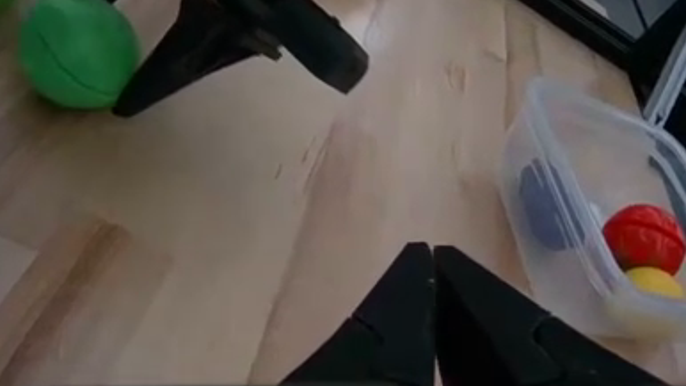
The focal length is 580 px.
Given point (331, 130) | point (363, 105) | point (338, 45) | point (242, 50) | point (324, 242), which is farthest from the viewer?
point (363, 105)

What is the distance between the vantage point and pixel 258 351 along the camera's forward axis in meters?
0.244

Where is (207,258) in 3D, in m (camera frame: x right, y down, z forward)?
(-0.059, 0.029, 0.259)

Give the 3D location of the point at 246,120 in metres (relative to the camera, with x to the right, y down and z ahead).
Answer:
(-0.053, -0.041, 0.323)

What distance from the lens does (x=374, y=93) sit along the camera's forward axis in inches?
15.79

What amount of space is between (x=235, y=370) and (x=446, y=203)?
0.181 m

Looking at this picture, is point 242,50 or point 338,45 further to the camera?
point 242,50

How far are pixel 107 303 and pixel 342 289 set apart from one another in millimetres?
107

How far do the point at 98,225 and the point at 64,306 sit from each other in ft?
0.126

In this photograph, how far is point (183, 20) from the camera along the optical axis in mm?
250

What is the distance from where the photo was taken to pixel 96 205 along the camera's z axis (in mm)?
249

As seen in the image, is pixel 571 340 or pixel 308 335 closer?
pixel 571 340

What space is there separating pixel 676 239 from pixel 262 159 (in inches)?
10.87

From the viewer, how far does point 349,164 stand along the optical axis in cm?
34.2

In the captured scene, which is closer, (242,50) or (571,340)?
(571,340)

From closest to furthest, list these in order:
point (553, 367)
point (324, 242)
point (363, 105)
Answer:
point (553, 367), point (324, 242), point (363, 105)

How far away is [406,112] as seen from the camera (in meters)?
0.406

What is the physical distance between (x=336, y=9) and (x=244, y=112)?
0.534 ft

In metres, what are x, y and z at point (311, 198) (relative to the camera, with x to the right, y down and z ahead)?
(-0.016, 0.003, 0.311)

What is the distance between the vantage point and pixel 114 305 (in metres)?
0.228

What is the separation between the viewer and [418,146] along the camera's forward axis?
38.8 cm

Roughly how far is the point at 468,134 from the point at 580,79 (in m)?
0.262

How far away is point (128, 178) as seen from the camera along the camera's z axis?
26.4cm
